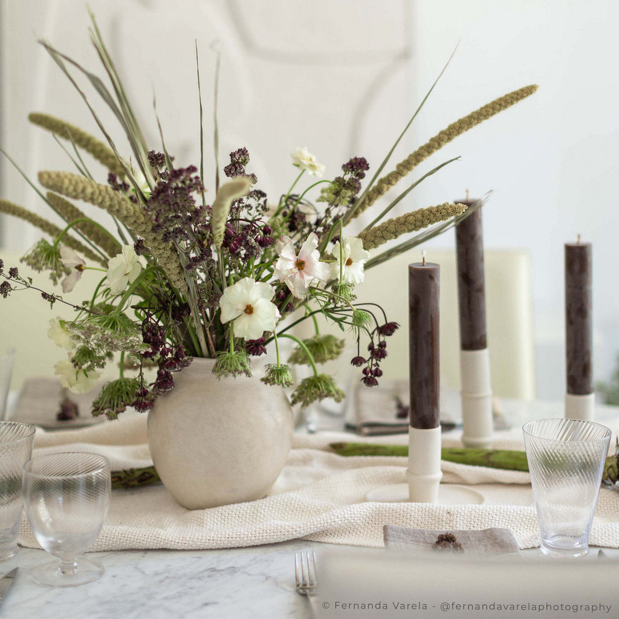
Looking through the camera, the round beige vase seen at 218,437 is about 115.0 cm away.
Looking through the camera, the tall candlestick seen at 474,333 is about 135.8 cm away.
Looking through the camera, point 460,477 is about 129.2 cm away.
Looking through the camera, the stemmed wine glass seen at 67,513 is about 103.4 cm away.
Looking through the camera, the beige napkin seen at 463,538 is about 109.3 cm away.
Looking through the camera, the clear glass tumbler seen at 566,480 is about 107.2 cm away.
